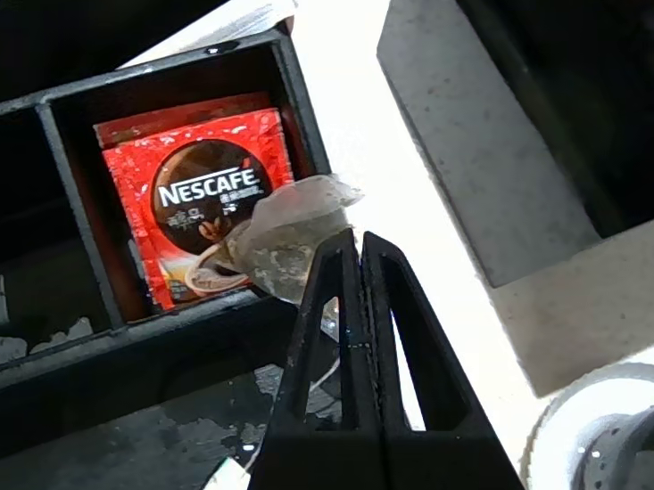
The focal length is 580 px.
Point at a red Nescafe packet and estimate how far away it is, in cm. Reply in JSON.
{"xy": [194, 173], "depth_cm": 20.9}
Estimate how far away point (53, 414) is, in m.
0.232
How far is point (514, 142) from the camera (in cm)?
27.5
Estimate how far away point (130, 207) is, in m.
0.211
